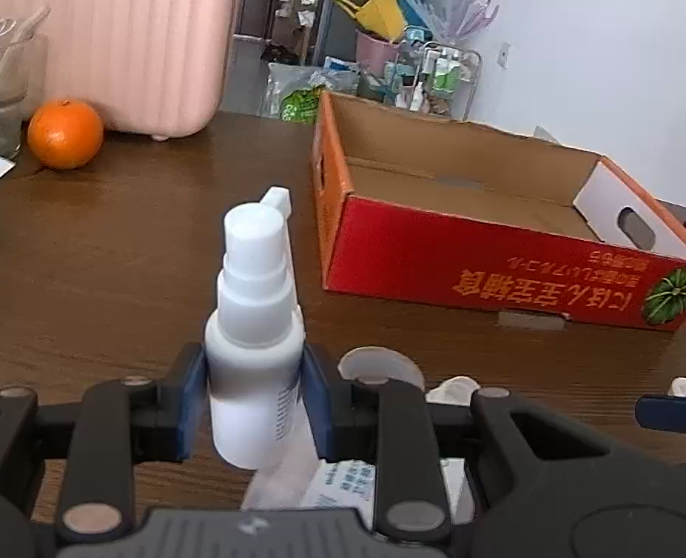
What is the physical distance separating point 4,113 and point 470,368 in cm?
40.0

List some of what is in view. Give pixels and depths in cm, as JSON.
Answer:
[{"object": "white spray bottle", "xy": [253, 342], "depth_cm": 13.3}, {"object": "red cardboard box", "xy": [504, 238], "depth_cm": 34.2}]

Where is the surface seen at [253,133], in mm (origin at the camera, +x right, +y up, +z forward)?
(-91, 150, 554)

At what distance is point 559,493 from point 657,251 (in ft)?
1.553

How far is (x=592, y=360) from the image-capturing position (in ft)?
1.192

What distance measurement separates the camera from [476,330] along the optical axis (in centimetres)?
36.3

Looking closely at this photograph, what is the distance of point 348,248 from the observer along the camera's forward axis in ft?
1.110

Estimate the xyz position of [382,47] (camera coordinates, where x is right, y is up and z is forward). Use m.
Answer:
(0.210, 1.066, 2.421)

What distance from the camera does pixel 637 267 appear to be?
0.369 meters

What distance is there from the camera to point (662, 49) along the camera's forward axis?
1.020 meters

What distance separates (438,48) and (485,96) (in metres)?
0.250

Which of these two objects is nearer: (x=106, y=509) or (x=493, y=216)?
(x=106, y=509)

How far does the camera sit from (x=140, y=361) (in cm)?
26.9

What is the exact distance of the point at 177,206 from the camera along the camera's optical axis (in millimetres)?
403

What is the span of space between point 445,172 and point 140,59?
31.7 centimetres

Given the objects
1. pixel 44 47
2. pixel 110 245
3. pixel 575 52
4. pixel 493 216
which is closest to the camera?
pixel 110 245

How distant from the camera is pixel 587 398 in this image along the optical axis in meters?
0.329

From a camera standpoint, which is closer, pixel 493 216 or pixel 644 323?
pixel 644 323
